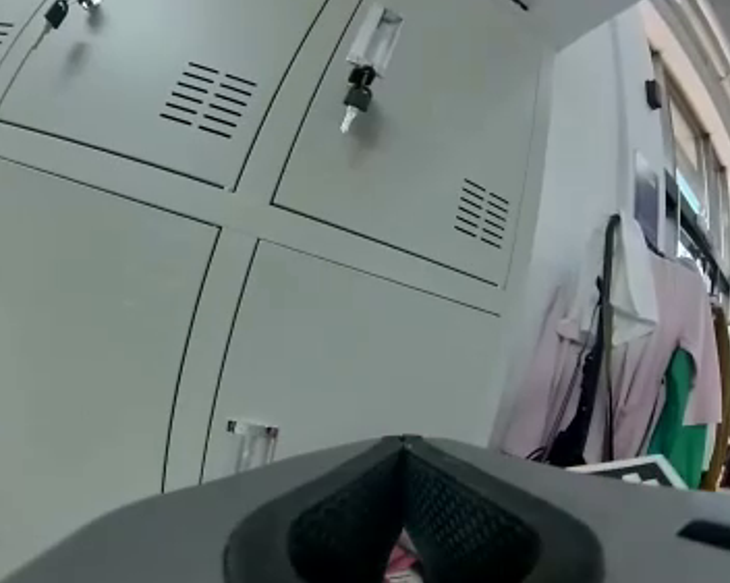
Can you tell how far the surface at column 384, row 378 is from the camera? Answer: 28.7 centimetres
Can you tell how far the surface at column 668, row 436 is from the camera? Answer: 59.1 centimetres
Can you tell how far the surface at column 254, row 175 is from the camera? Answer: 24.9 centimetres
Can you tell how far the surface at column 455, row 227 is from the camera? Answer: 31.1 centimetres
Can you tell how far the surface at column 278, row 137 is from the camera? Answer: 25.4 centimetres
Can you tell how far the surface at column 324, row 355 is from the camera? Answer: 26.9 centimetres
